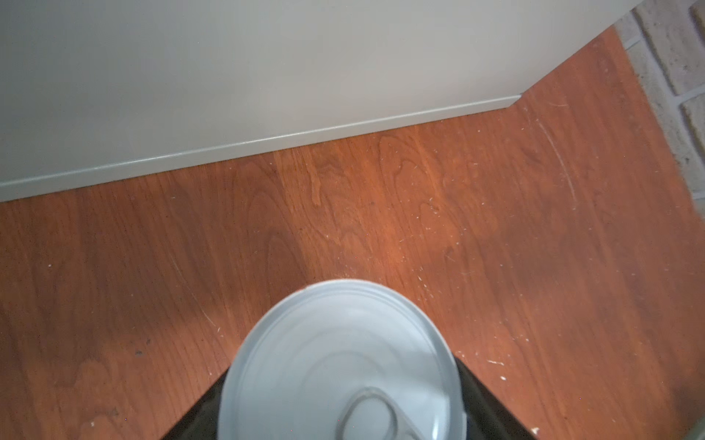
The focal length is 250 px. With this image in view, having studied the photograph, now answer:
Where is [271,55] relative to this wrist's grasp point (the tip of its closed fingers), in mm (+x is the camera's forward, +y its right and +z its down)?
(33, -38, -134)

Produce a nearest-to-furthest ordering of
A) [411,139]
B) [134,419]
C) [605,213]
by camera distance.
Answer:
[134,419], [411,139], [605,213]

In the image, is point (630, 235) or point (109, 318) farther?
point (630, 235)

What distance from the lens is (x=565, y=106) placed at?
1.100 feet

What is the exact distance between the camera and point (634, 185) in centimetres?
34.5

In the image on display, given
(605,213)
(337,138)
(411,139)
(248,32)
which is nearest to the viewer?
(248,32)

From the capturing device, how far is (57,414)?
0.152 metres

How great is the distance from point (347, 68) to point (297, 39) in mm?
40

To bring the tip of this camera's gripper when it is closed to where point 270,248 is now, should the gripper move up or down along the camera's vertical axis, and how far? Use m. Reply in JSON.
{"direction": "up", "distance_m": 0.036}

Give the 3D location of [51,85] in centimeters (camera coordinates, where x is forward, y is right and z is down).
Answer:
(10.5, -12.5, -5.8)

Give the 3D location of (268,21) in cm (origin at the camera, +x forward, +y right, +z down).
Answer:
(11.0, -3.5, -8.7)

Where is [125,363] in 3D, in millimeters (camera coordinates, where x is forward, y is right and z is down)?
(165, -148, 84)

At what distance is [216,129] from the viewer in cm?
16.8

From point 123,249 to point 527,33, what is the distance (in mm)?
326

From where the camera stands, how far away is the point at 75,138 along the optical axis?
135 mm

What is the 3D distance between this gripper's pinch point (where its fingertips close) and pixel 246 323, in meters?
0.122

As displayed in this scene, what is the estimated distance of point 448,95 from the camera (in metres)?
0.229

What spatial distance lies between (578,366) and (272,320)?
349 mm

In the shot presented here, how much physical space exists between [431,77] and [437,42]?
36 millimetres

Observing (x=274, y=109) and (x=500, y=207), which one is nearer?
(x=274, y=109)

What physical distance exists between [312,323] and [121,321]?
0.562ft

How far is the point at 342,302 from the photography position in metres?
0.081

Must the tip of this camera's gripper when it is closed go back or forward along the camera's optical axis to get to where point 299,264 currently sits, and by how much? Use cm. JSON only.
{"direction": "forward", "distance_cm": 11.2}

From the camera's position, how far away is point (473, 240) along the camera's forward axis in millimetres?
257

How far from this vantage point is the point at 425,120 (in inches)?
10.27

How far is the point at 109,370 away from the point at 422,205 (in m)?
0.271

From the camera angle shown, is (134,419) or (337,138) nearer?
(134,419)
